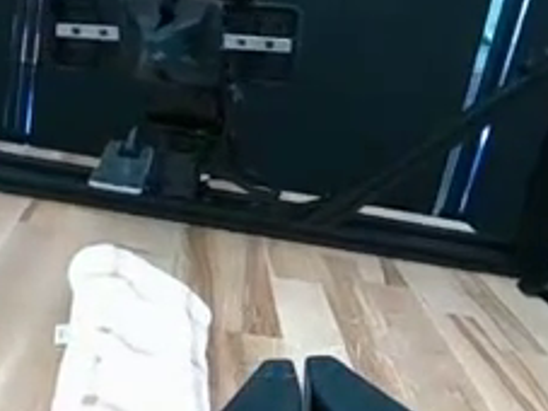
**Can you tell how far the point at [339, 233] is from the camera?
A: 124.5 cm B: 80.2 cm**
B

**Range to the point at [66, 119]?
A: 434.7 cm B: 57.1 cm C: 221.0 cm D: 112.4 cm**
D

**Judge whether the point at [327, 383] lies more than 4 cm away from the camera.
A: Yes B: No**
A

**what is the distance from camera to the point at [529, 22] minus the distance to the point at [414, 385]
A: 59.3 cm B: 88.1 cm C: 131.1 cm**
A

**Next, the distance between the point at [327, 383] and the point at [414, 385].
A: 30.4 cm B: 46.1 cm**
B

